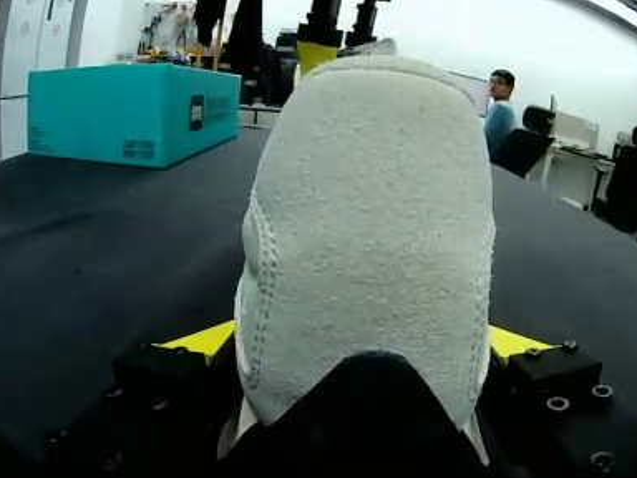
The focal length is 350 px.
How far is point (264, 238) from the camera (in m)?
0.074
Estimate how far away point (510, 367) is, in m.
0.076
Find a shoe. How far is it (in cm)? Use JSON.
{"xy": [364, 201], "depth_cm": 7.3}
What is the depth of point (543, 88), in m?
3.145
